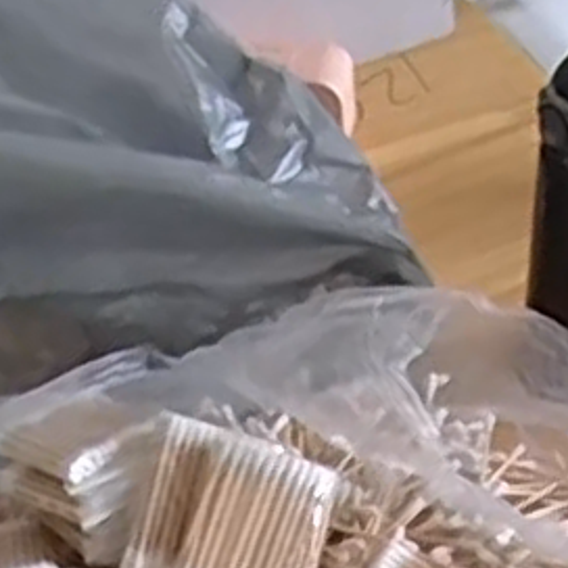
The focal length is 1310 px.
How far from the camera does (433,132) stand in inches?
37.95

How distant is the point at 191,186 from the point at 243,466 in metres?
0.229

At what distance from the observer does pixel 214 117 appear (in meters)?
0.778

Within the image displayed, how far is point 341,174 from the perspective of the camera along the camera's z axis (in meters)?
0.772

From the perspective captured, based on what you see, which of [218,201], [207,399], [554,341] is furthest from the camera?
[218,201]

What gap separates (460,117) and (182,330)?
0.349 metres

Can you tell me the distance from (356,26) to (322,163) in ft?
0.685

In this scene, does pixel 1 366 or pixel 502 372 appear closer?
pixel 502 372

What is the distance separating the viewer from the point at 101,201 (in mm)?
730

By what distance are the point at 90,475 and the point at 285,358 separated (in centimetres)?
10.2

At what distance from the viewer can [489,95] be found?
1.011 meters

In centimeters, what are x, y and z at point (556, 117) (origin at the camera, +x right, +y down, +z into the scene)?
(13.2, -8.0, 63.5)

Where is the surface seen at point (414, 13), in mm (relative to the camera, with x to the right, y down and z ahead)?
(97, -198, 982)

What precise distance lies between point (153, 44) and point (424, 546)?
0.370 m

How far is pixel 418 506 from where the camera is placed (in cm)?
57.1

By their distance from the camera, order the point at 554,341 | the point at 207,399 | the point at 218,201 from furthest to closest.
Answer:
the point at 218,201
the point at 207,399
the point at 554,341

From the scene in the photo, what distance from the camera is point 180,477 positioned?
1.793ft

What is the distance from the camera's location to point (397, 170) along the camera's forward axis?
0.957 m

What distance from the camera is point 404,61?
3.277ft

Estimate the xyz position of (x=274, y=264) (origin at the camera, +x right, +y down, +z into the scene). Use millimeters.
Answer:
(-5, -11, 735)

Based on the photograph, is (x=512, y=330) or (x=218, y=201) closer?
(x=512, y=330)

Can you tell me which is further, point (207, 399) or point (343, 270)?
point (343, 270)

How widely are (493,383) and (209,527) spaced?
0.160 meters
